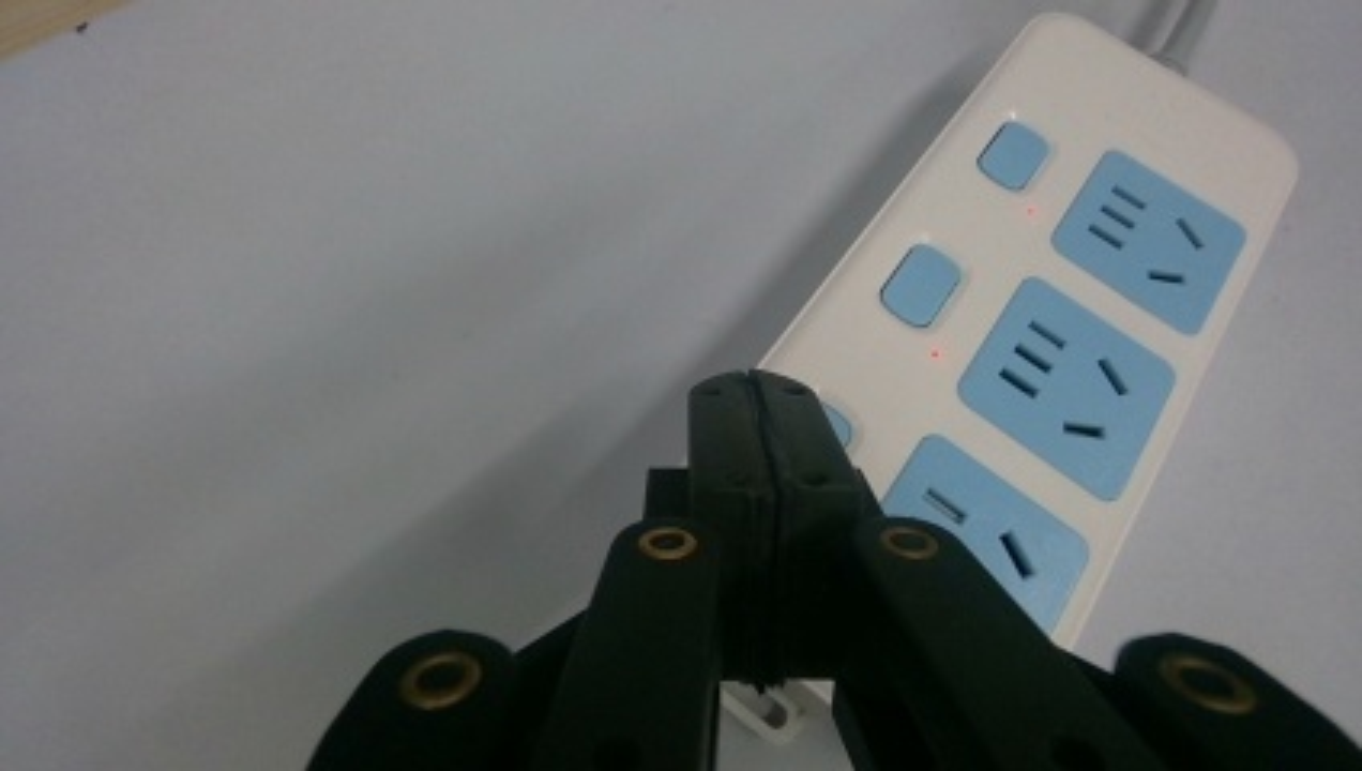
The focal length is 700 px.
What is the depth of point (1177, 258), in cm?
14.5
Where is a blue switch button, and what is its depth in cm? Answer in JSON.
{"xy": [1019, 149], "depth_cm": 15.1}
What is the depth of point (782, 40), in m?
0.196
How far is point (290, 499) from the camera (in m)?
0.142
